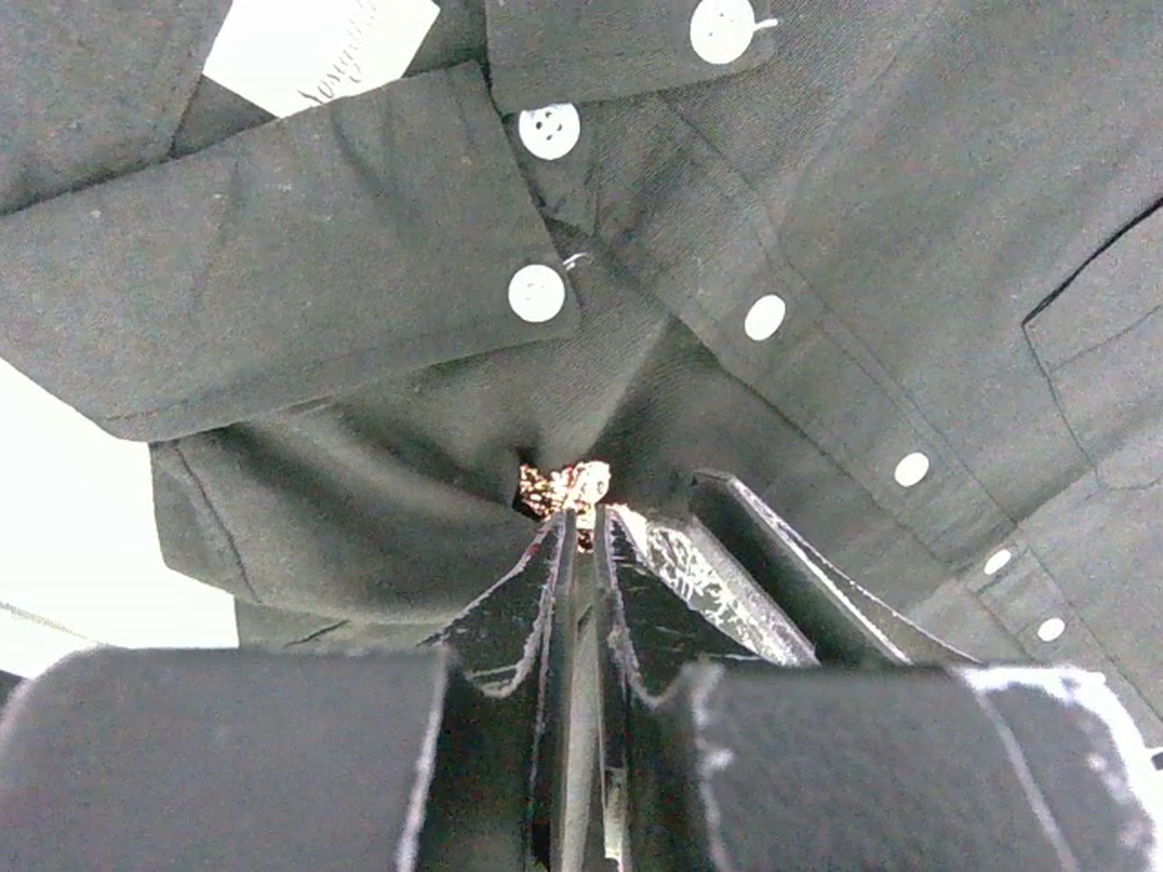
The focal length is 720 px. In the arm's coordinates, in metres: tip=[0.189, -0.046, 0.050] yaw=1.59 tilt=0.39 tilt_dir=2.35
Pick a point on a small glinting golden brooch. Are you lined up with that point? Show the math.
Small glinting golden brooch: pixel (569, 485)
Where the gripper would land: (543, 434)
Offset right in the picture ≈ 0.006 m
Offset up in the picture ≈ -0.016 m
Picture right, in the arm's axes = (cos(yaw), sin(yaw)) = (cos(1.59), sin(1.59)) = (-0.019, 1.000)
Picture up, in the arm's axes = (-sin(yaw), cos(yaw)) = (-1.000, -0.019)
Move = offset right * picture right + offset up * picture up = 0.006 * (-0.019, 1.000) + (-0.016) * (-1.000, -0.019) = (0.016, 0.006) m
New position = tip + move = (0.189, -0.046) + (0.016, 0.006) = (0.205, -0.040) m
Length of the move = sqrt(0.016^2 + 0.006^2) = 0.017 m
Lined up (within 0.02 m)? 0.017 < 0.02, so yes
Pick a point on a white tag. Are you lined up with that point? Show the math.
White tag: pixel (318, 46)
Where the gripper would land: (543, 434)
Offset right in the picture ≈ -0.035 m
Offset up in the picture ≈ 0.088 m
Picture right, in the arm's axes = (cos(yaw), sin(yaw)) = (cos(1.59), sin(1.59)) = (-0.019, 1.000)
Picture up, in the arm's axes = (-sin(yaw), cos(yaw)) = (-1.000, -0.019)
Move = offset right * picture right + offset up * picture up = -0.035 * (-0.019, 1.000) + 0.088 * (-1.000, -0.019) = (-0.087, -0.037) m
New position = tip + move = (0.189, -0.046) + (-0.087, -0.037) = (0.102, -0.083) m
Length of the move = sqrt((-0.087)^2 + (-0.037)^2) = 0.095 m
Lined up (within 0.02 m)? 0.095 >= 0.02, so no
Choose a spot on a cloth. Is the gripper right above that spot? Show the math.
Cloth: pixel (873, 218)
Where the gripper would land: (543, 434)
Offset right in the picture ≈ 0.082 m
Offset up in the picture ≈ 0.047 m
Picture right, in the arm's axes = (cos(yaw), sin(yaw)) = (cos(1.59), sin(1.59)) = (-0.019, 1.000)
Picture up, in the arm's axes = (-sin(yaw), cos(yaw)) = (-1.000, -0.019)
Move = offset right * picture right + offset up * picture up = 0.082 * (-0.019, 1.000) + 0.047 * (-1.000, -0.019) = (-0.049, 0.081) m
New position = tip + move = (0.189, -0.046) + (-0.049, 0.081) = (0.140, 0.035) m
Length of the move = sqrt((-0.049)^2 + 0.081^2) = 0.095 m
Lined up (within 0.02 m)? 0.095 >= 0.02, so no
